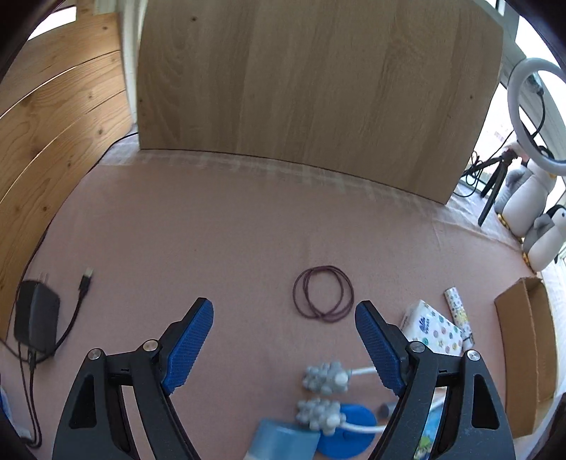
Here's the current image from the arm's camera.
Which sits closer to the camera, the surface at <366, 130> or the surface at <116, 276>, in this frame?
The surface at <116, 276>.
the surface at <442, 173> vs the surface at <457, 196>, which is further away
The surface at <457, 196>.
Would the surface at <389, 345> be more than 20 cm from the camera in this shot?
No.
